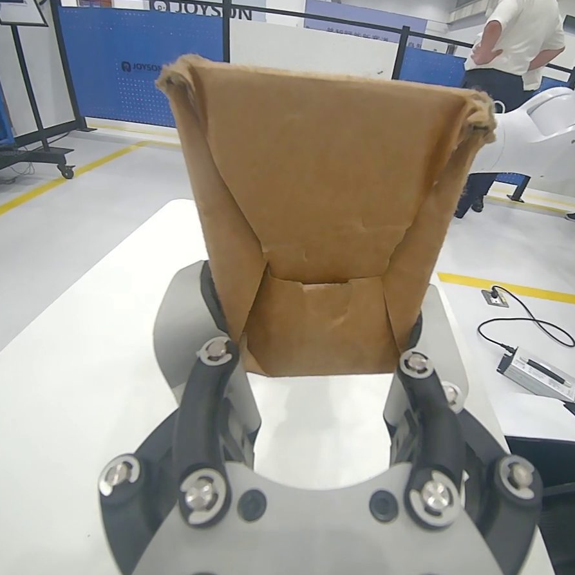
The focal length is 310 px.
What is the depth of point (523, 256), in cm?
213.0
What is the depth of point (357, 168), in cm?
7.7
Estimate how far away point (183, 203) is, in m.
0.68
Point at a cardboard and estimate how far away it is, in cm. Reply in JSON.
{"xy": [328, 187], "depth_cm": 8.0}
